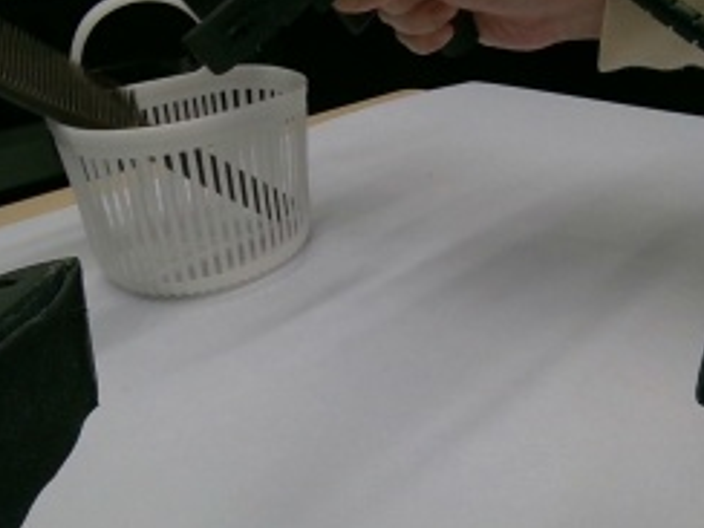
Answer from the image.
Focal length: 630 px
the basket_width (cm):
12
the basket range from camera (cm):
30
